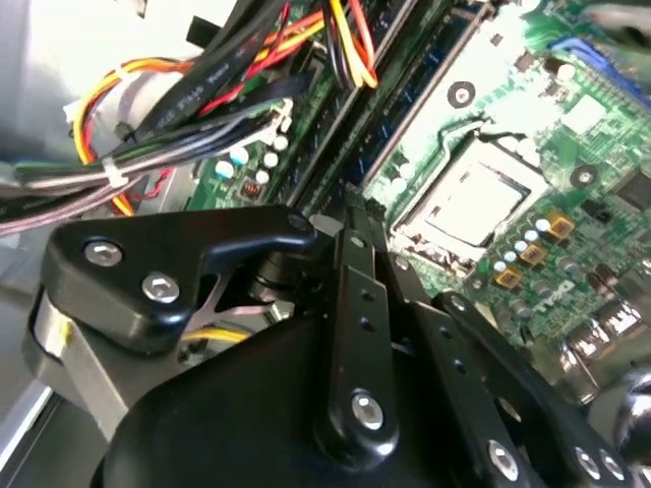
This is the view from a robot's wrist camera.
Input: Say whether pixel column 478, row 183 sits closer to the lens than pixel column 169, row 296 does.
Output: no
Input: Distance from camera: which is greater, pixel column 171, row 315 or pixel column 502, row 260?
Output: pixel column 502, row 260
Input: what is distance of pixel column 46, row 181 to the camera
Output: 10.8 centimetres
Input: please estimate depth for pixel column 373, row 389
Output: 6.7 centimetres
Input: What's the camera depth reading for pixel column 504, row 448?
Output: 6.7 centimetres
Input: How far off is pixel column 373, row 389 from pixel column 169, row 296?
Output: 3.9 centimetres
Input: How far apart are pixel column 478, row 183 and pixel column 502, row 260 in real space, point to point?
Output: 5.1 centimetres
